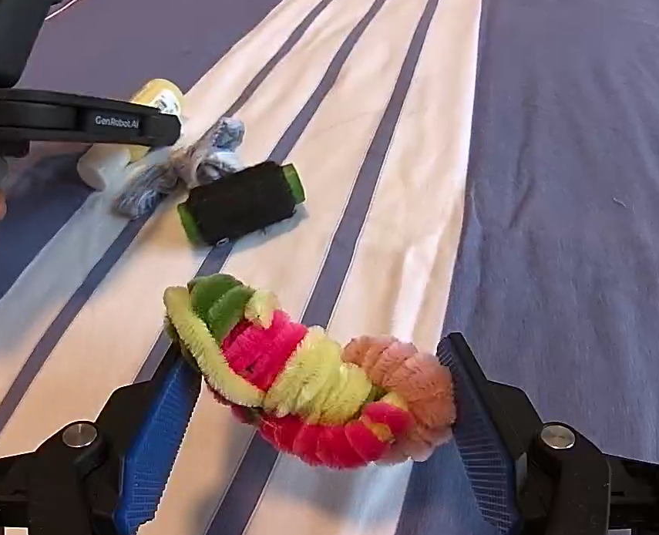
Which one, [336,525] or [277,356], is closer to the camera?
[277,356]

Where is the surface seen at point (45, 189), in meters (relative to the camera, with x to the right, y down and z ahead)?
(-0.174, -0.045, 0.251)

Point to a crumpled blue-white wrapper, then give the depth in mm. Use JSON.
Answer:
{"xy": [181, 170], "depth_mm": 224}

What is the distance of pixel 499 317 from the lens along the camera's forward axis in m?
0.171

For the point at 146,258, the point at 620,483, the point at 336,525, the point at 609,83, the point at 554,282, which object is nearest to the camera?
the point at 620,483

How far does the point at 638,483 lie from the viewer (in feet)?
0.215

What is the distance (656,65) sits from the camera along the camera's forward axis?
1.021 ft

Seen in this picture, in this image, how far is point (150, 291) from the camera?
0.195 meters

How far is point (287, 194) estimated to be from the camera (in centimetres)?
19.9

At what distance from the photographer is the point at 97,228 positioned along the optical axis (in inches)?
8.81

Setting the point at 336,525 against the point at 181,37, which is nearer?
the point at 336,525

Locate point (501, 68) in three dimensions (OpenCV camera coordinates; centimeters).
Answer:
(12.4, -13.9, 30.1)

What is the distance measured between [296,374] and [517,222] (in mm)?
143

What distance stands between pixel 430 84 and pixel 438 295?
171 mm

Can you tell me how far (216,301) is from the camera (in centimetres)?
10.8

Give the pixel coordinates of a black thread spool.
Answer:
(241, 202)

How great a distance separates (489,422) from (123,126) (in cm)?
18.0

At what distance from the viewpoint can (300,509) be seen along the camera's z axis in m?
0.130

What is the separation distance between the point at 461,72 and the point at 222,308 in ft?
0.869
